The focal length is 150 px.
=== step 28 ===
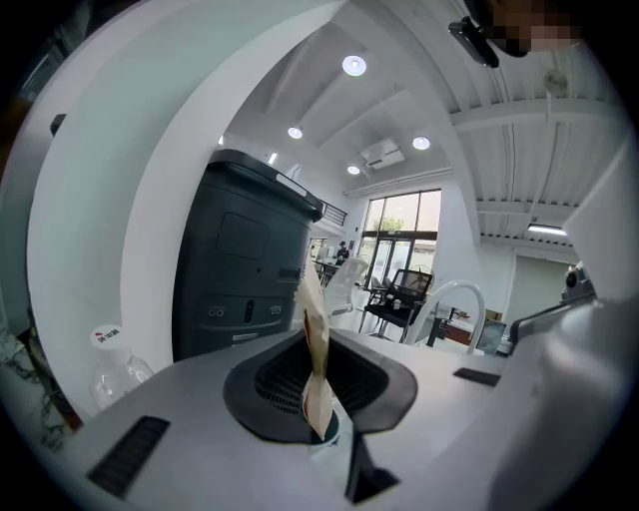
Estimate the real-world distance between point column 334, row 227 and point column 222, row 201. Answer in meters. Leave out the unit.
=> 6.61
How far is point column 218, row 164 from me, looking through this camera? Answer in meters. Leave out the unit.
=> 0.33
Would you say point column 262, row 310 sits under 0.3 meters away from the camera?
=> no
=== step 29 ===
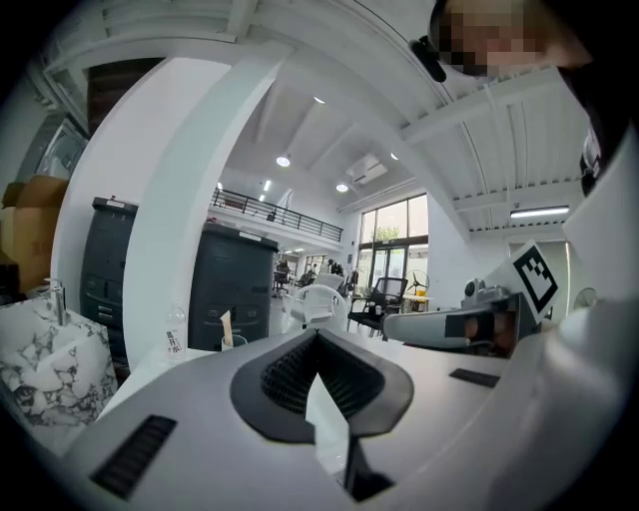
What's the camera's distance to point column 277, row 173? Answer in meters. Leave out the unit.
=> 5.59
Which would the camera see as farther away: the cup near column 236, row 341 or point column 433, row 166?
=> point column 433, row 166
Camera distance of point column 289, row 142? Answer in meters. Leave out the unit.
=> 4.78
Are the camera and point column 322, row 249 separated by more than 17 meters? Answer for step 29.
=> no
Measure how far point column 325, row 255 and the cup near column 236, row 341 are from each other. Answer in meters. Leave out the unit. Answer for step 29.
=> 7.07
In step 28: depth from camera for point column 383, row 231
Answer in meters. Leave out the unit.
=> 5.65
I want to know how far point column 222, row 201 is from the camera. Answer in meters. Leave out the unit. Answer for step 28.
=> 0.37
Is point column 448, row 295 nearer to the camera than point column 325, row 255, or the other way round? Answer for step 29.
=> point column 448, row 295
